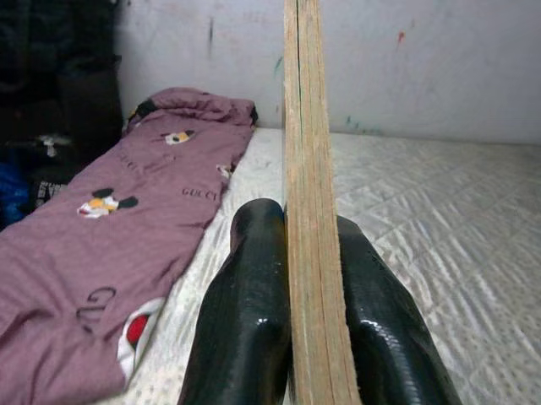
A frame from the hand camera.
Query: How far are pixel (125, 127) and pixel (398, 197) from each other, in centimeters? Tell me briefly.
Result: It's about 114.1 cm.
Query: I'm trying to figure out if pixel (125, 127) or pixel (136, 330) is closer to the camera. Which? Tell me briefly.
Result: Pixel (136, 330) sits closer.
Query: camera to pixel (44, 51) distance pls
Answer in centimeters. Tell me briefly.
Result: About 100.2 cm.
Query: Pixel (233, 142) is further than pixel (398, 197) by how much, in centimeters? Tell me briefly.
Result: Looks like 23.7 cm.
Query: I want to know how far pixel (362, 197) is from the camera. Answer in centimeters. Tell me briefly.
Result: It's 95.6 cm away.
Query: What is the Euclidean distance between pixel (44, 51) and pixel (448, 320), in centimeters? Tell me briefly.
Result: Around 123.0 cm, point to point.
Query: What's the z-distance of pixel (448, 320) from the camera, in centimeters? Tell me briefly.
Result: 58.8 cm from the camera.
